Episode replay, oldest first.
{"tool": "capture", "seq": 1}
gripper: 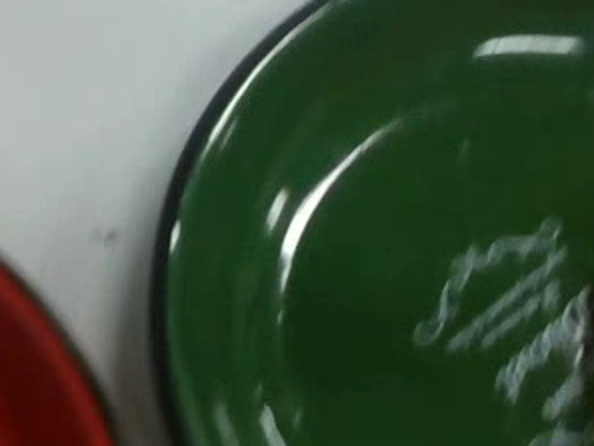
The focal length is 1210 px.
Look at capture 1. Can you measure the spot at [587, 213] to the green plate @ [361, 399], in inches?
About 3.4 inches

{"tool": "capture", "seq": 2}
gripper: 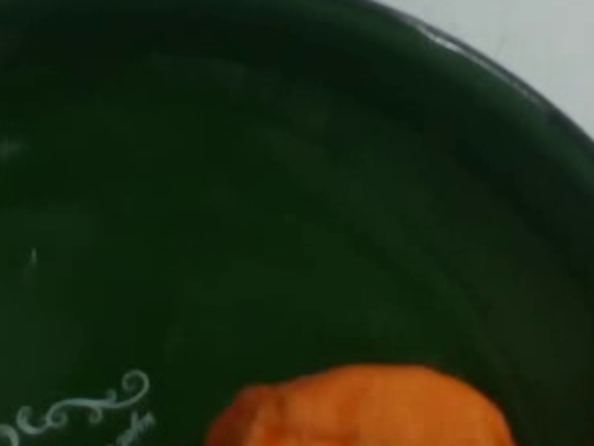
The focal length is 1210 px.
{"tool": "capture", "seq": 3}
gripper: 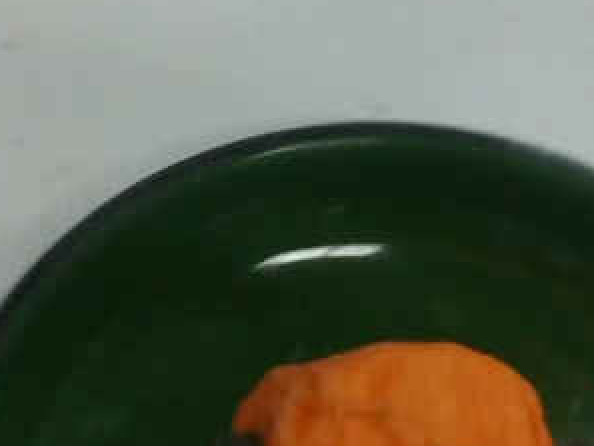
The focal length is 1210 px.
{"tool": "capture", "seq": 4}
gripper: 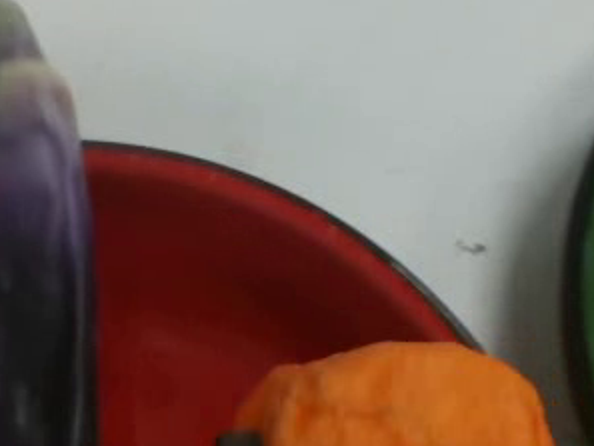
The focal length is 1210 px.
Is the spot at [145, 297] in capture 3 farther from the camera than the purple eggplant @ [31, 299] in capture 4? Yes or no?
Yes

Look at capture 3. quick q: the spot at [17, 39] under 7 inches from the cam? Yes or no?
No

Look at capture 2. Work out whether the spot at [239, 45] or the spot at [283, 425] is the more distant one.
The spot at [239, 45]

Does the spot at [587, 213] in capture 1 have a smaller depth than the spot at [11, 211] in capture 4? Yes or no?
No

